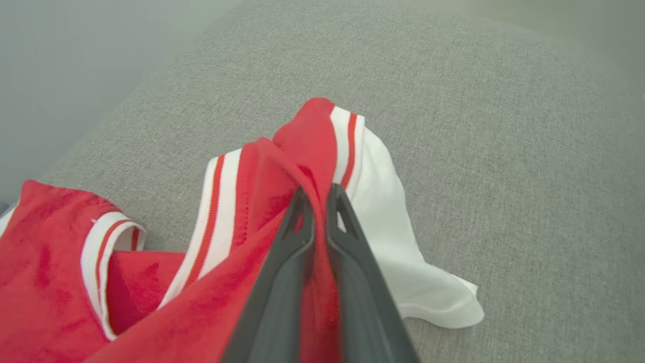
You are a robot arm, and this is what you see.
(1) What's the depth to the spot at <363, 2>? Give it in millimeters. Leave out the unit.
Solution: 380
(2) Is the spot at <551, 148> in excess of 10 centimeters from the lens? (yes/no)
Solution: yes
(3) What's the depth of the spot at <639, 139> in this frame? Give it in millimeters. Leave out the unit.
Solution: 263
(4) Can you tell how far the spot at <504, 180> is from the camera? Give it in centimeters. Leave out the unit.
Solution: 22.3
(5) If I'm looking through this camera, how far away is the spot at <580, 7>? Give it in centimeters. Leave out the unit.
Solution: 119.5
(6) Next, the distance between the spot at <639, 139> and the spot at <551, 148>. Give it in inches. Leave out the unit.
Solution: 3.8
